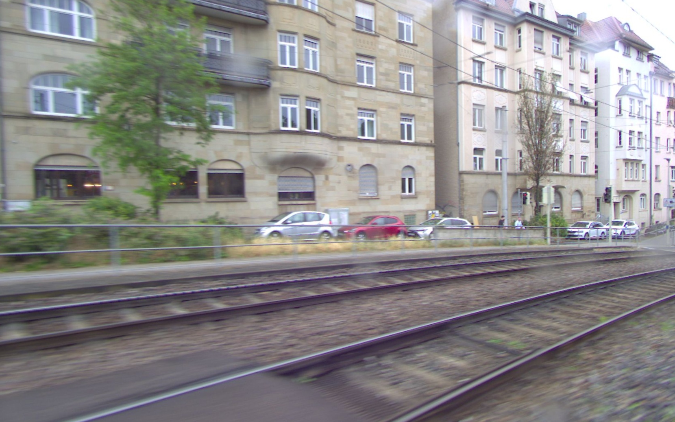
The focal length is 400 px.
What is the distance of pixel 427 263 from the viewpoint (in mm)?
12305

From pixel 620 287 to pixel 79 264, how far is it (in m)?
12.8

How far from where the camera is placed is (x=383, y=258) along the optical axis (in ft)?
39.2

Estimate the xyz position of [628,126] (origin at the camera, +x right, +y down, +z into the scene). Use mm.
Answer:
(31237, -8700, 41319)

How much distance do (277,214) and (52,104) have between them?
11.3 metres

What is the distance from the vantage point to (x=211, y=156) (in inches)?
838

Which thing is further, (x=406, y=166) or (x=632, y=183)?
(x=632, y=183)

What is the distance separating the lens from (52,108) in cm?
1824

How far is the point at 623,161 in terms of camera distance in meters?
42.0

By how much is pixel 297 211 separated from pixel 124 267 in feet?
47.4

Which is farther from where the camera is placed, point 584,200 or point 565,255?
point 584,200

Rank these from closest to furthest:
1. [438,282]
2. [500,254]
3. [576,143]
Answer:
[438,282] → [500,254] → [576,143]

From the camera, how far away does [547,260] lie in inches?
580

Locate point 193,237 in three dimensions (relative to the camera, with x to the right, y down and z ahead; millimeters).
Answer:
(-3839, 672, 10976)

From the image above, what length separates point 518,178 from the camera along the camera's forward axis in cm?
3305

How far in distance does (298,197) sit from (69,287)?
17.3 m

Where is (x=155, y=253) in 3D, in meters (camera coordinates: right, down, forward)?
(-4.57, 1.04, 10.39)

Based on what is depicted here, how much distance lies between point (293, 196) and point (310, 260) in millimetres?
13089

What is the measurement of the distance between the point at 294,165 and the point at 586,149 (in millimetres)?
31787

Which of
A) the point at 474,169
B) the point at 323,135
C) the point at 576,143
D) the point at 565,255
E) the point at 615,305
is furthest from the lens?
the point at 576,143

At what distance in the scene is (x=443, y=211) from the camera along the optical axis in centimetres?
3209

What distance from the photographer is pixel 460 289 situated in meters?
8.50

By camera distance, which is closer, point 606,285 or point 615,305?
point 615,305
